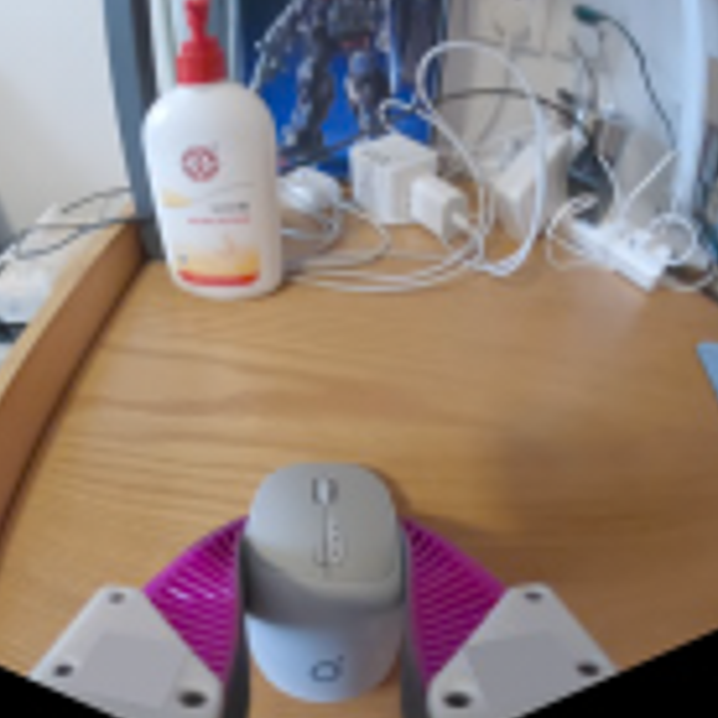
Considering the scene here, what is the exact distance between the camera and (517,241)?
1.266 feet

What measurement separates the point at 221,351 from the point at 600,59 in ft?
1.608

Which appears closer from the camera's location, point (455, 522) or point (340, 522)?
point (340, 522)

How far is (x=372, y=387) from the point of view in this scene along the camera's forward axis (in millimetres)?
266

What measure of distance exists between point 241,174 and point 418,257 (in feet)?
0.545

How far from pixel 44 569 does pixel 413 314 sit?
0.906ft

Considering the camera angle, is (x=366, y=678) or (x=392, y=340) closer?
(x=366, y=678)

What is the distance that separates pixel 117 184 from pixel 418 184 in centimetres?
42.6

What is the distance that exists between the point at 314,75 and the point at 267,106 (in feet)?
0.182

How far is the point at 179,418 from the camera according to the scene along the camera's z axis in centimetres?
24.0

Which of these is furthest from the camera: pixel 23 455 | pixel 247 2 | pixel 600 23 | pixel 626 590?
pixel 600 23

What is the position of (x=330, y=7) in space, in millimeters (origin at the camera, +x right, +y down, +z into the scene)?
(-17, -302, 305)

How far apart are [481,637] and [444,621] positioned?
0.037ft

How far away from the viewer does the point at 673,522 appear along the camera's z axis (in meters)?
0.206

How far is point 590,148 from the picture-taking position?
0.302 m

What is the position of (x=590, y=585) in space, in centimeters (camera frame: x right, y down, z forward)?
(11.8, 11.3, 18.5)

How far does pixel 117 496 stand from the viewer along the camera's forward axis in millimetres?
203

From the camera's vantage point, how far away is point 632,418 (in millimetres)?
259

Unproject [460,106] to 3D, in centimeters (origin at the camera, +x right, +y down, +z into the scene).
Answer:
(11.6, -27.3, 43.4)

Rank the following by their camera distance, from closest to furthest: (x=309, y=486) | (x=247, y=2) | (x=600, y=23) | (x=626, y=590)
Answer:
(x=309, y=486) < (x=626, y=590) < (x=247, y=2) < (x=600, y=23)

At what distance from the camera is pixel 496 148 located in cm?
46.5

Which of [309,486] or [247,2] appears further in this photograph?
[247,2]

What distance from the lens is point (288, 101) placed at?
374 mm
